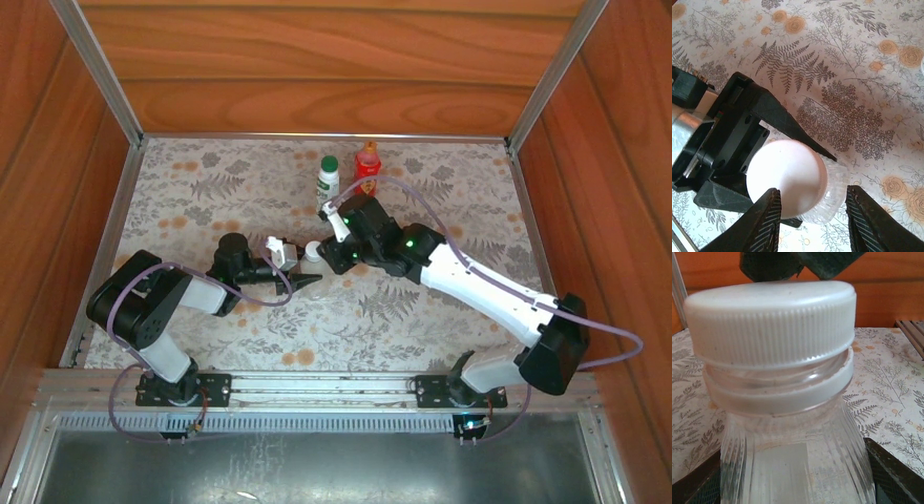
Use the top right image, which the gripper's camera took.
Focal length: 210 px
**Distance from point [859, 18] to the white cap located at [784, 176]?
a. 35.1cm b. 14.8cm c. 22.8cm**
a. 35.1cm

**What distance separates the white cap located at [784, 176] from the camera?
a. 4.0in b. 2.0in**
a. 4.0in

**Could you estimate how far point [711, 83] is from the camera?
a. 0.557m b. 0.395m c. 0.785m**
b. 0.395m

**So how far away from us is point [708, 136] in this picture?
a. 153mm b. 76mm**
a. 153mm

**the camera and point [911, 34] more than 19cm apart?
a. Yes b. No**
a. Yes

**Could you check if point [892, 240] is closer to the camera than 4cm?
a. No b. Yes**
a. No

